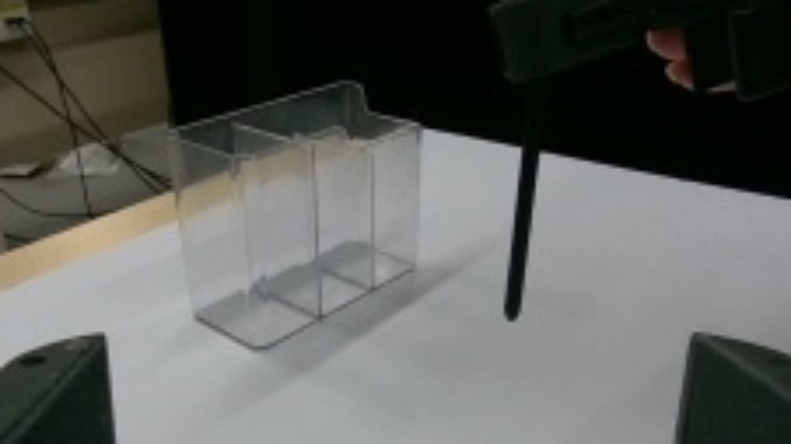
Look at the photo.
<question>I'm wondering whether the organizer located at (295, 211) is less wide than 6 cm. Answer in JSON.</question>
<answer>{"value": false}</answer>
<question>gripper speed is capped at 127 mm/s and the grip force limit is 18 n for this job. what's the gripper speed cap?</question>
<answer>127 mm/s</answer>
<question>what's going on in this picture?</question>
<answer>a clear plastic organizer with compartments sits on a white surface while a hand at the top right holds a dark device with a thin black rod pointing down, and two dark gripper fingers show at the bottom corners.</answer>
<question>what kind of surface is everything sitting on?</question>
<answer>a white tabletop or sheet</answer>
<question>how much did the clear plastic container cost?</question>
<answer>can't tell from the photo</answer>
